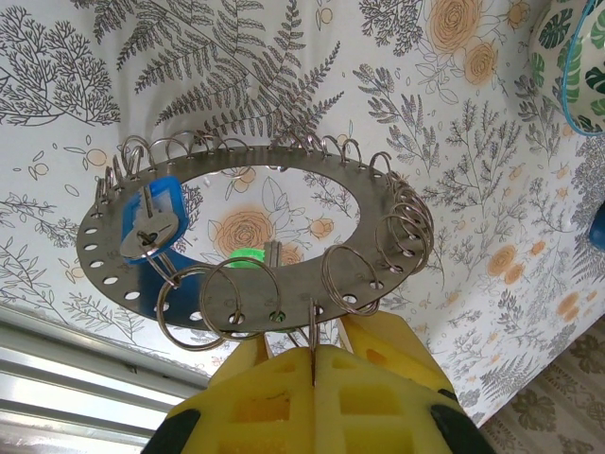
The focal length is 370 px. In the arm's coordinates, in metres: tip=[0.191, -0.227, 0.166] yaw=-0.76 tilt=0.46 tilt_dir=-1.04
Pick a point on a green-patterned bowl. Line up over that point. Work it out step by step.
Green-patterned bowl: pixel (563, 80)
Going straight down, the gripper lands at: (287, 319)
Offset right in the image ≈ 0.214 m
Offset up in the image ≈ 0.031 m
Image right, in the arm's axes = (cos(yaw), sin(yaw)) = (cos(-0.76), sin(-0.76)) = (0.725, -0.689)
Image up, in the arm's axes = (-sin(yaw), cos(yaw)) = (0.689, 0.725)
Move = offset right × image right + offset up × image up = 0.214 × (0.725, -0.689) + 0.031 × (0.689, 0.725) = (0.177, -0.125) m
Target = tip + move = (0.191, -0.227) + (0.177, -0.125) = (0.368, -0.352) m
Distance to move = √(0.177² + (-0.125)²) = 0.217 m
Lined up before the move (within 0.02 m)? 0.217 ≥ 0.02, so no
